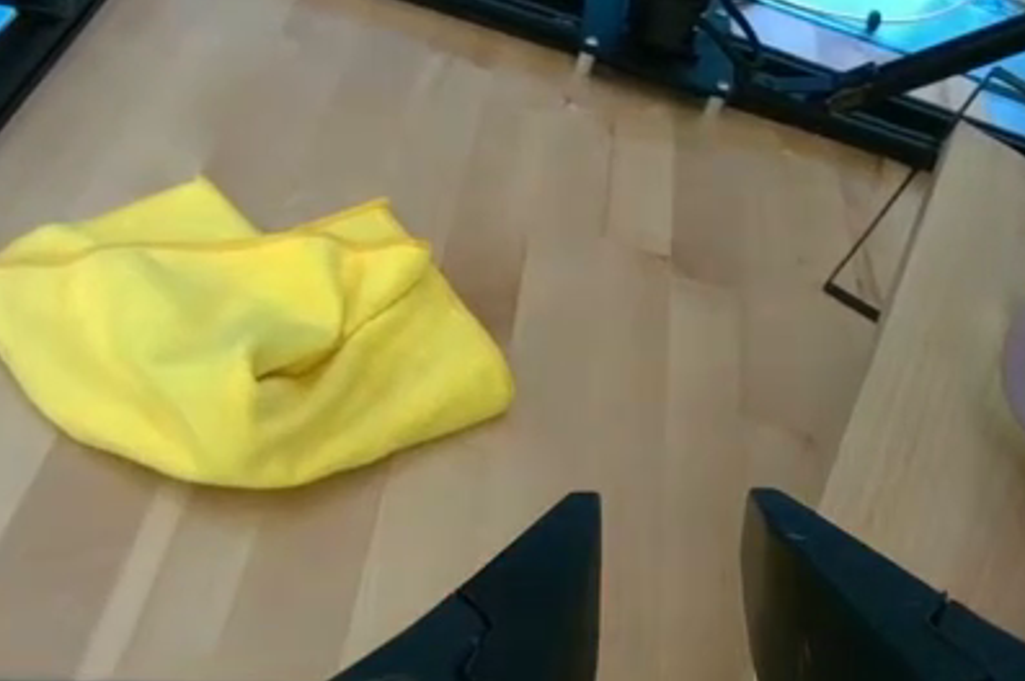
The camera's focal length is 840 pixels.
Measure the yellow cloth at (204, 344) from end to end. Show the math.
Physical span ≈ 19.7 cm
Opposite edges: (34, 401), (433, 268)
Span in pixels = sqrt((433 - 34)^2 + (401 - 268)^2) = 421 px
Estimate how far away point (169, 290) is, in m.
0.390
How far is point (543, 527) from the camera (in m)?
0.092
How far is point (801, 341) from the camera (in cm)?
54.5
